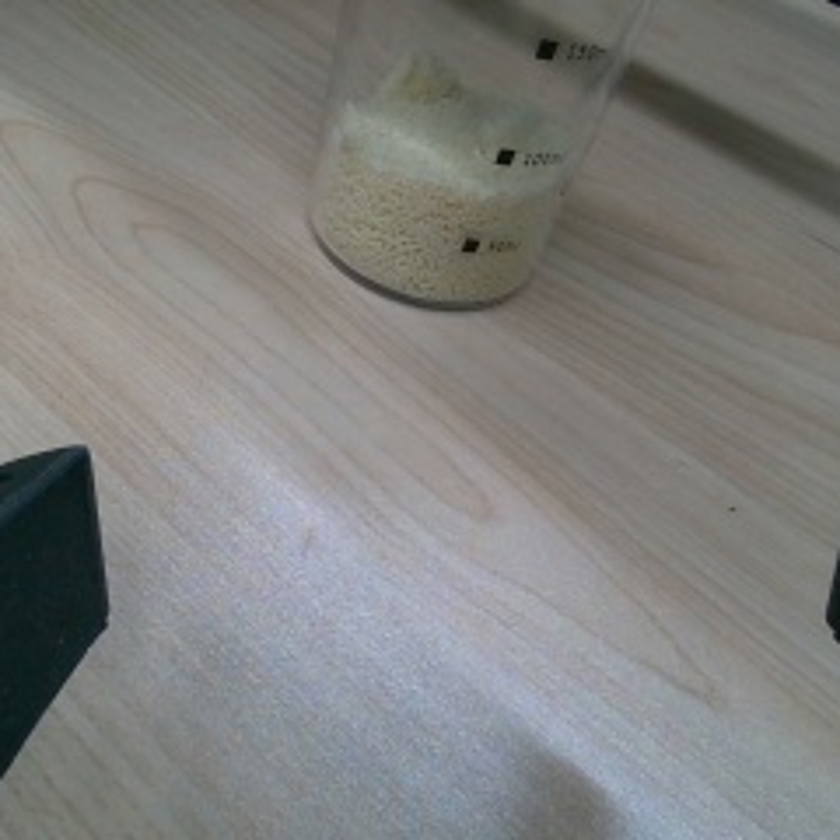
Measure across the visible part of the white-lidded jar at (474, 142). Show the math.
Actual span ≈ 5.4 cm
Edge pixels: (328, 118), (580, 160)
Span in the image = √((580 − 328)² + (160 − 118)²) = 255 px
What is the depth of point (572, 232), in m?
0.21
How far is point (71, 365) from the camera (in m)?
0.14
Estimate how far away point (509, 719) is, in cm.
11.7
